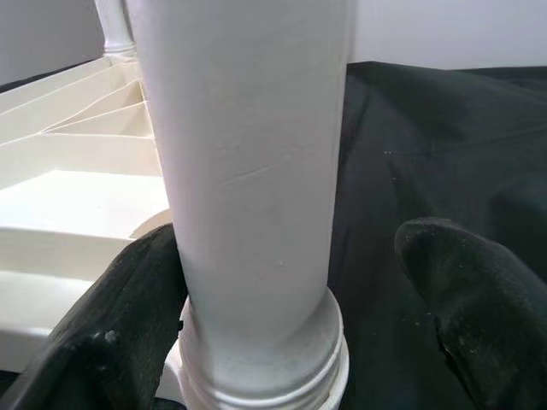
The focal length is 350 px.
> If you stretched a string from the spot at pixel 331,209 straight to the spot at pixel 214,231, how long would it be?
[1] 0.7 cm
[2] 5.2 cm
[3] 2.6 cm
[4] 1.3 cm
3
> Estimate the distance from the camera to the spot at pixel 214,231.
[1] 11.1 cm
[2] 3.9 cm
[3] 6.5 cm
3
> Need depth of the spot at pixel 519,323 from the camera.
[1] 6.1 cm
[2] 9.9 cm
1
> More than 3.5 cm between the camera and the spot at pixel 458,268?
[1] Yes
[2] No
1
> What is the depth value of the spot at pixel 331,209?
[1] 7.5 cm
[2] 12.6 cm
1
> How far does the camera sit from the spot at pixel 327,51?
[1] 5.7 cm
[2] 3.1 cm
1
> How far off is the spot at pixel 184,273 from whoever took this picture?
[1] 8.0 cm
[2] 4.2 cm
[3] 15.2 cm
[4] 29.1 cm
1
